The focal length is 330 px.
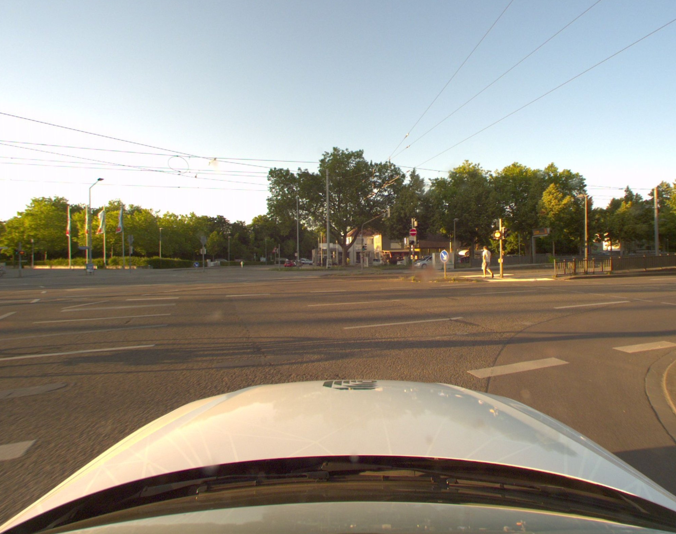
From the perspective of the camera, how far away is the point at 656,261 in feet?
64.5

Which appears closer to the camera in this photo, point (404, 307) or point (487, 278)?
point (404, 307)

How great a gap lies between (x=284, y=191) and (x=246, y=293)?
3927 centimetres

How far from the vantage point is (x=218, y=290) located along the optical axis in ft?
38.6

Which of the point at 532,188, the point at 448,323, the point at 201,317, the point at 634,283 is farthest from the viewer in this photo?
the point at 532,188

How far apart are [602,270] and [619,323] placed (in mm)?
15098

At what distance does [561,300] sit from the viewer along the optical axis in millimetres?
8966

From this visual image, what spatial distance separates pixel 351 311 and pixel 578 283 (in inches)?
440

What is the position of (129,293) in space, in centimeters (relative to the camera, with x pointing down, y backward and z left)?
(85, -1095, 681)

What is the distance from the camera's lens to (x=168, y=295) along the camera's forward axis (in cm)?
1058

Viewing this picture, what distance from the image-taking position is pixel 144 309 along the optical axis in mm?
8121

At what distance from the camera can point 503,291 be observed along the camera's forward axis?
432 inches

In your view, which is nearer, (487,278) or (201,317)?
(201,317)

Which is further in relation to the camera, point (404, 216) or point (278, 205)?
point (278, 205)

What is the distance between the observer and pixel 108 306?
8.64m

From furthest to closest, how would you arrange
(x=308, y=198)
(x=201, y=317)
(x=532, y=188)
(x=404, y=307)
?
(x=532, y=188)
(x=308, y=198)
(x=404, y=307)
(x=201, y=317)

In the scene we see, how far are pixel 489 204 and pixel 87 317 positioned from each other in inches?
1708

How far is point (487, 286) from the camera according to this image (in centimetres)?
1228

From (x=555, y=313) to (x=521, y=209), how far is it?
45.4 metres

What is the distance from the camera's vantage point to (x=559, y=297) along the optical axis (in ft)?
31.1

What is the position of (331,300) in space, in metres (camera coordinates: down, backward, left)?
(0.92, -9.29, 0.19)

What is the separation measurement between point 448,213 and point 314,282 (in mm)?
41414

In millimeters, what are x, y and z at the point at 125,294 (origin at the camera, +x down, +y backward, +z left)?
(865, -10643, 6734)
